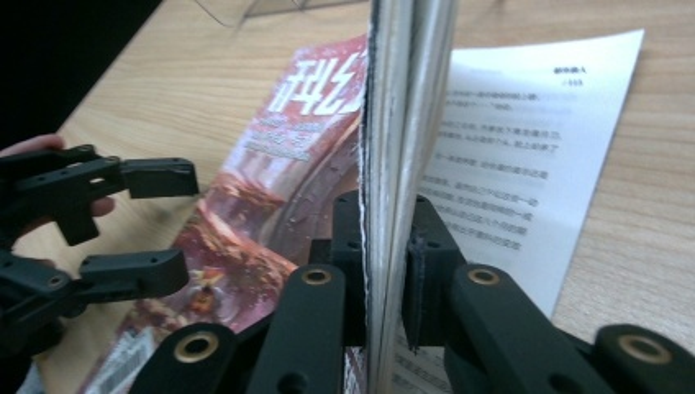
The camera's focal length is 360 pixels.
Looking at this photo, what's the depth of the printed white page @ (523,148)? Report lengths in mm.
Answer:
140 mm
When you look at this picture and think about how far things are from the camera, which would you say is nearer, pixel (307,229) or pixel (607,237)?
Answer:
Pixel (607,237)
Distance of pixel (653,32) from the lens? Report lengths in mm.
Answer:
135 mm
